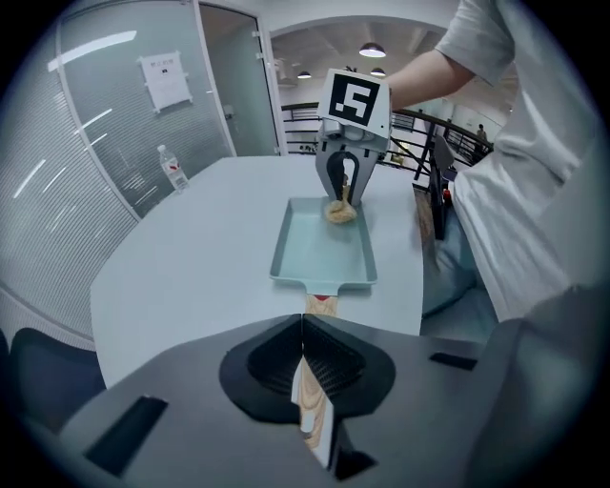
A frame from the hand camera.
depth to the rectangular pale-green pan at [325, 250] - 254 mm
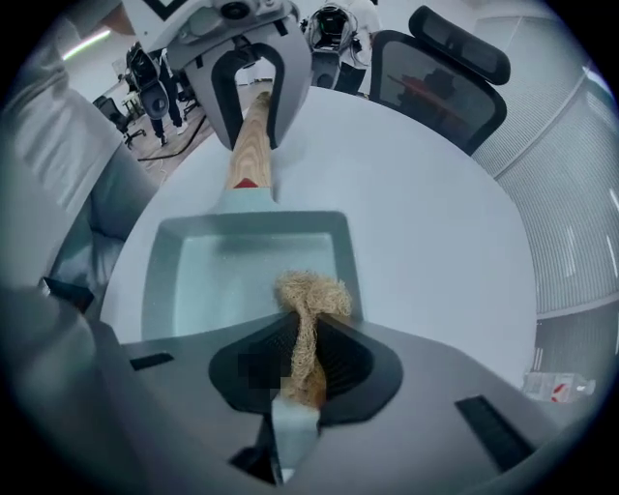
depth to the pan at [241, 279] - 110 mm
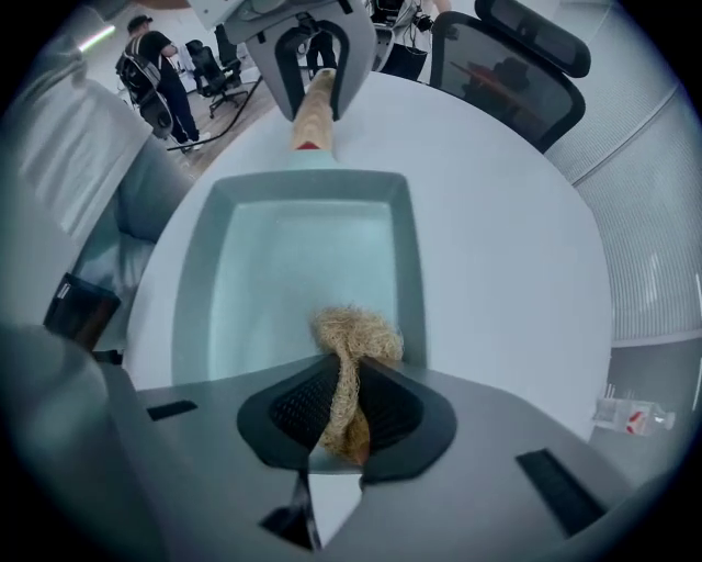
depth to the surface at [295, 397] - 58 mm
